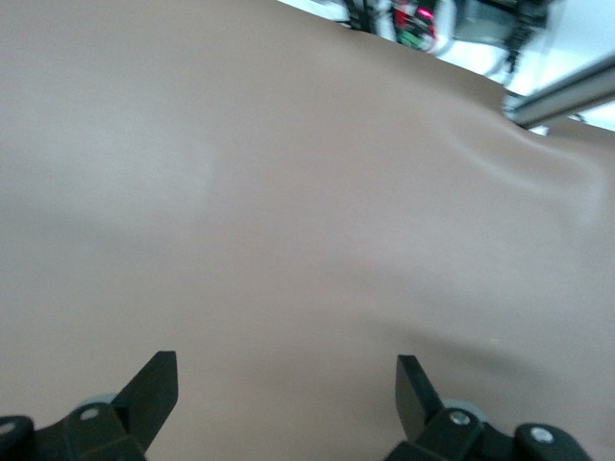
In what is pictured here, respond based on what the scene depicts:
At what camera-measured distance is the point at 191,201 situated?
1.734ft

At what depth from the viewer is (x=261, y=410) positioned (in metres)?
0.543

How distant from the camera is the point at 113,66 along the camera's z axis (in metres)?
0.515

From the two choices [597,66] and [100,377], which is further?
[100,377]

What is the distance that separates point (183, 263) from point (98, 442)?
453 millimetres

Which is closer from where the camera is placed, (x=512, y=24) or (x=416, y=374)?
(x=416, y=374)

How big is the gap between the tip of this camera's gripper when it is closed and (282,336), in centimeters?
39.1

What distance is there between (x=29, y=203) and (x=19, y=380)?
247 millimetres

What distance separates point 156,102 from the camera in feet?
1.709

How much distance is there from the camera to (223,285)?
53.5 centimetres

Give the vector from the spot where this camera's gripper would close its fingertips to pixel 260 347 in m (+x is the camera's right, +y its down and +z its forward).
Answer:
(-0.062, 0.102, 0.377)

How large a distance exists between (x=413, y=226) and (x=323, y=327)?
7.94 inches

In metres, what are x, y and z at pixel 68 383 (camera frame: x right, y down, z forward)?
(-0.339, 0.209, 0.518)

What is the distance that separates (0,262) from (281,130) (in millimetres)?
428

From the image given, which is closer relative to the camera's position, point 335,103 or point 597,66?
point 597,66

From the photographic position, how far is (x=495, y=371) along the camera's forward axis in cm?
57.8

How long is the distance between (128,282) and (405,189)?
423 mm

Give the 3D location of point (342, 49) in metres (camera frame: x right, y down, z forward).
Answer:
(0.047, -0.271, 0.543)

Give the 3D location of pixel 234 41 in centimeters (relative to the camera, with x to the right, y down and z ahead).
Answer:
(-10.8, -27.6, 52.9)

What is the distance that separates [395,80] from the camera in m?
0.550

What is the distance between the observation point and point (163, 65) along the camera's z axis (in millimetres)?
521

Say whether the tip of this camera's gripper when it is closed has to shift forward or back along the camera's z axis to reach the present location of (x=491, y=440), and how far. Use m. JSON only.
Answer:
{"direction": "back", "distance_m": 0.063}

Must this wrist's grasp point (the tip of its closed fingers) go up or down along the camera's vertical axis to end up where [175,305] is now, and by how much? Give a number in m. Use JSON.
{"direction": "down", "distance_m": 0.039}

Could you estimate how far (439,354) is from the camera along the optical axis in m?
0.567

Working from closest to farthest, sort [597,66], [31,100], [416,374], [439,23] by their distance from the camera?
[416,374] → [597,66] → [31,100] → [439,23]

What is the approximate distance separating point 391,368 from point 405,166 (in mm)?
303

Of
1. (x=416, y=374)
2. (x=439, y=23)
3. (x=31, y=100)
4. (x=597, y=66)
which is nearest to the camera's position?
(x=416, y=374)
